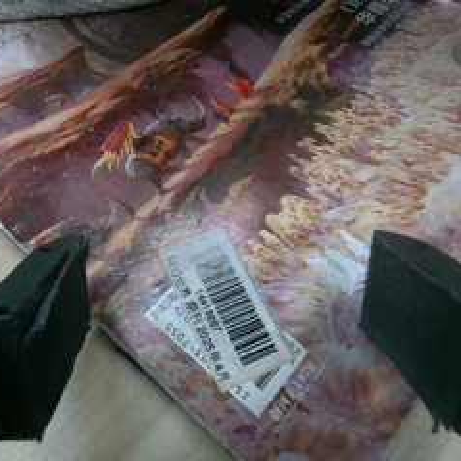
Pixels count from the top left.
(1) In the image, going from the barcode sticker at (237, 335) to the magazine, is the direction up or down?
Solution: up
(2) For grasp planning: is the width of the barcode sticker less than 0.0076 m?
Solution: no
